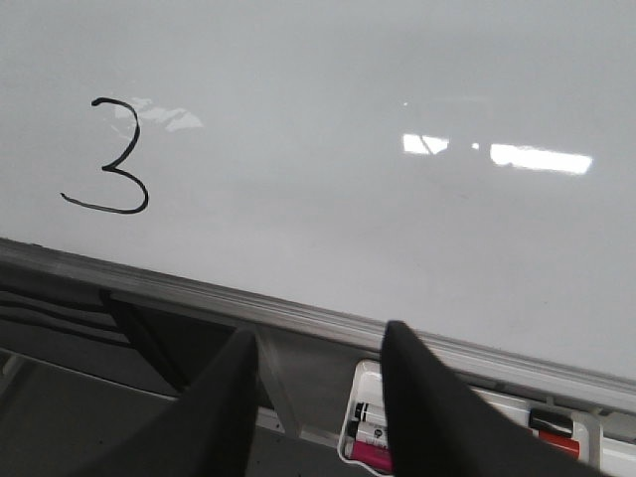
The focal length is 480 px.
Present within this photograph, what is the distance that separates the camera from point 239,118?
0.968 feet

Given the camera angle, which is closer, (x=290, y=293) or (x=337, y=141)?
(x=337, y=141)

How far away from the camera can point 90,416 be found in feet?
3.779

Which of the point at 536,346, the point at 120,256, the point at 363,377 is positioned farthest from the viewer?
the point at 363,377

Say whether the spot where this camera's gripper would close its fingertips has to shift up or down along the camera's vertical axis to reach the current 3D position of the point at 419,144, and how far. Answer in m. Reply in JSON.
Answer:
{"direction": "up", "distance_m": 0.078}

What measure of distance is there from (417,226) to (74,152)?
0.774ft

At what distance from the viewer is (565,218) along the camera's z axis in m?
0.262

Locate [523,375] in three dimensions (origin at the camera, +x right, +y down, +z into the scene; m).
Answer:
(0.118, 0.086, 0.288)

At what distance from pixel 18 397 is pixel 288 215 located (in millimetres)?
1219

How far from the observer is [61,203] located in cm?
34.9

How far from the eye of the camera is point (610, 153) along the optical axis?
9.71 inches

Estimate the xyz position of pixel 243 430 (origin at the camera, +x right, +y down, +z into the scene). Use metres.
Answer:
(-0.015, 0.040, 0.096)

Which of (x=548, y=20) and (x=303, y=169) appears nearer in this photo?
(x=548, y=20)

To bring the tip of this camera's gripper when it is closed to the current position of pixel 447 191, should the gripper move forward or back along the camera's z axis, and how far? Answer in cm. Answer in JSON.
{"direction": "forward", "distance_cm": 15.7}

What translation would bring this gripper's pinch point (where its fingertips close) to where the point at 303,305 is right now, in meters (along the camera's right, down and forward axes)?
(-0.013, 0.019, 0.201)

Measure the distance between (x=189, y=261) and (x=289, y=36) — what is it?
0.161 metres

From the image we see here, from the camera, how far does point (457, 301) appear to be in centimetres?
29.2

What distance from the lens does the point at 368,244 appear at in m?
0.297

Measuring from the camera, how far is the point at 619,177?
9.79 inches

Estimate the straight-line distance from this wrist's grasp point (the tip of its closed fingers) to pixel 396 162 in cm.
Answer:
18.0

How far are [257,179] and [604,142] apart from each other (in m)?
0.191

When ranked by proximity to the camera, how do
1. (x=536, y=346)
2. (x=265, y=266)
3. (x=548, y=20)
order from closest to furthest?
(x=548, y=20) < (x=536, y=346) < (x=265, y=266)

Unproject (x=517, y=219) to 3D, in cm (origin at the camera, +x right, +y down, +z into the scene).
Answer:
(10.7, -0.5, 26.9)

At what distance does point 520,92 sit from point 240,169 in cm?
16.4

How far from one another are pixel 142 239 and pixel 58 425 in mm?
1047

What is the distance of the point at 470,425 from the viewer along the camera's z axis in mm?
73

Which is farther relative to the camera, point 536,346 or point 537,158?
point 536,346
